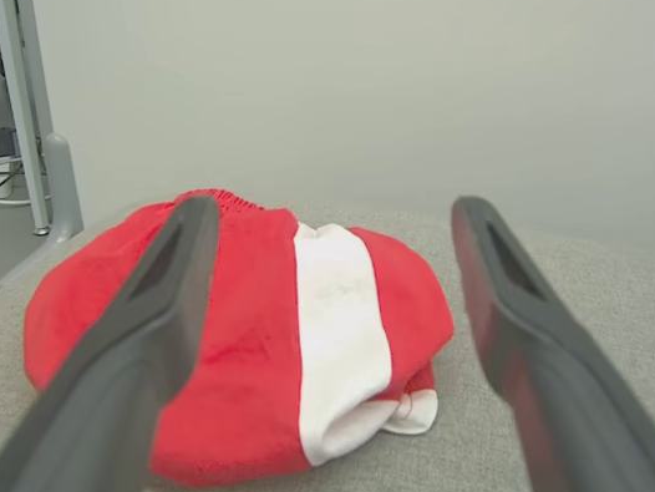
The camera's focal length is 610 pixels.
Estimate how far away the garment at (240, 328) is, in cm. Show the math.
Real span ~ 12.9 cm
Edge pixels: (198, 485), (273, 209)
Apparent span = sqrt((273 - 198)**2 + (485 - 209)**2) = 286 px
Depth = focal length * real span / apparent span = 610 * 12.9 / 286 = 27.5 cm
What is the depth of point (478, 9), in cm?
65.4
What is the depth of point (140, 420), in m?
0.071
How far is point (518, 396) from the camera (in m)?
0.075
